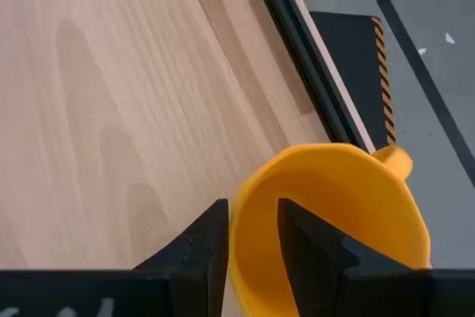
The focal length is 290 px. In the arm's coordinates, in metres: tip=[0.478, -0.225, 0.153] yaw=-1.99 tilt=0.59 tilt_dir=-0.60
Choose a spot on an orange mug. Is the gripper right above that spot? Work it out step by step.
Orange mug: at (356, 198)
Spot straight below the gripper: (226, 217)
Error right in the image ≈ 0.057 m
Error up in the image ≈ 0.008 m
Image right, in the arm's axes = (cos(yaw), sin(yaw)) = (cos(-1.99), sin(-1.99)) = (-0.407, -0.913)
Image up, in the arm's axes = (-sin(yaw), cos(yaw)) = (0.913, -0.407)
Move = error right × image right + error up × image up = 0.057 × (-0.407, -0.913) + 0.008 × (0.913, -0.407) = (-0.016, -0.055) m
Goal = tip + move = (0.478, -0.225) + (-0.016, -0.055) = (0.462, -0.280) m
Distance to move = √((-0.016)² + (-0.055)²) = 0.057 m
Lined up (within 0.02 m)? 0.057 ≥ 0.02, so no
